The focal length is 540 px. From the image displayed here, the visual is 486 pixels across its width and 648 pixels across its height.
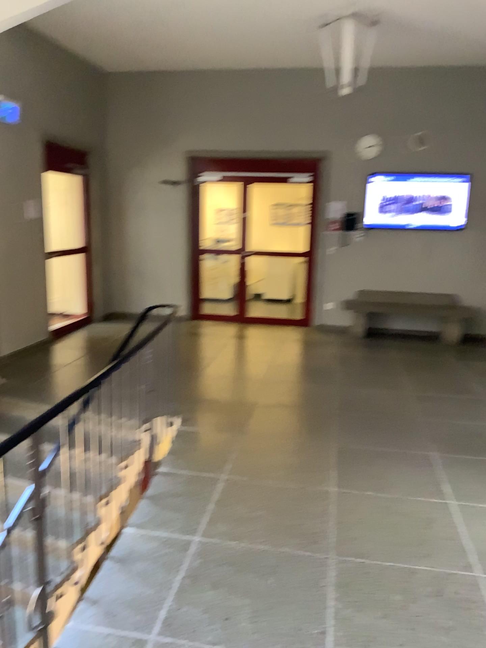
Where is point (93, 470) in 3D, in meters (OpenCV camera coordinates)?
(-1.09, 1.14, 3.97)

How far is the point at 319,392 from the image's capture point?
16.1 ft

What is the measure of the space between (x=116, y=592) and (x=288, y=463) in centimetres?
151

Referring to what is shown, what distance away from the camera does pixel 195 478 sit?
130 inches

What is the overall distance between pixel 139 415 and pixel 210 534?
184 centimetres

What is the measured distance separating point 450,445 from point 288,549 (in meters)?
1.77

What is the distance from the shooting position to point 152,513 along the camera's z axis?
2904 millimetres

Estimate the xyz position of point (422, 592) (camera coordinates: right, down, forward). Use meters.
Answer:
(0.80, 1.21, 2.37)

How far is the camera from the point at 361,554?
2.62 meters

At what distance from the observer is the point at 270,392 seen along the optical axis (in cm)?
488

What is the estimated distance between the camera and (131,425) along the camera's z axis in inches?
170

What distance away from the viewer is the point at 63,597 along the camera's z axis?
2.02 meters

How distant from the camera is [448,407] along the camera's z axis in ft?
15.1

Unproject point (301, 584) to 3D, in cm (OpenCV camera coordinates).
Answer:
(26, 119, 240)

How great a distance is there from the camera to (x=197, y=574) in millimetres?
2447

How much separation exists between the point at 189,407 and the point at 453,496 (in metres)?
2.14

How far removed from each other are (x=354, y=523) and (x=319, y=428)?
129 cm
